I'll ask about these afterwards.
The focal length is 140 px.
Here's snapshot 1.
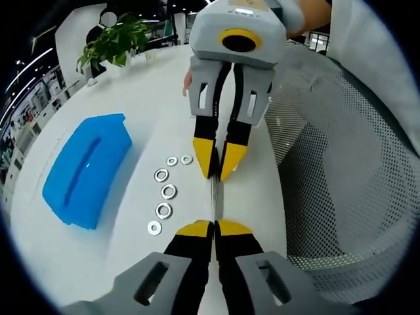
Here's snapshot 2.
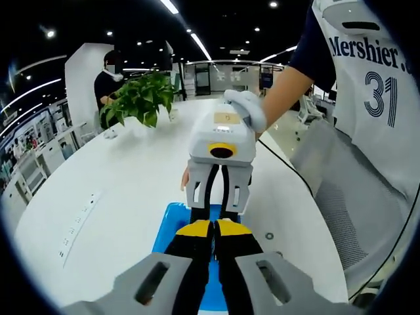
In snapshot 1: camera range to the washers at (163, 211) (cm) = 13.6
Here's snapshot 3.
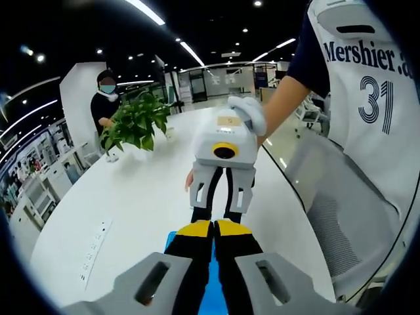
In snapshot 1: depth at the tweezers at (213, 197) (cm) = 14.8
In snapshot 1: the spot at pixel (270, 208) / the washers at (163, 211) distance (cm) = 11.7
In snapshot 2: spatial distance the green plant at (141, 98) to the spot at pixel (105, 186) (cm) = 37.6
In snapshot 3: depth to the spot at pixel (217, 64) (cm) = 504.2
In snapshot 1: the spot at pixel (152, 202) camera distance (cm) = 14.2
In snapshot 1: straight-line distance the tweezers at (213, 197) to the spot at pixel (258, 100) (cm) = 11.1
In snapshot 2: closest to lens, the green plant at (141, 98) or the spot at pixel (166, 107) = green plant at (141, 98)
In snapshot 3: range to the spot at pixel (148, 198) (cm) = 42.4
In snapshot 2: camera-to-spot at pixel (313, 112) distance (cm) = 178.5
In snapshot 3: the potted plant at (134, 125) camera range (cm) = 53.0
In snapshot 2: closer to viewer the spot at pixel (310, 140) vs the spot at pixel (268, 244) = spot at pixel (268, 244)
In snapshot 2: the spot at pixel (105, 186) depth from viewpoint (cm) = 33.0
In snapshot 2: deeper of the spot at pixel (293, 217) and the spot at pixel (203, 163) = spot at pixel (293, 217)
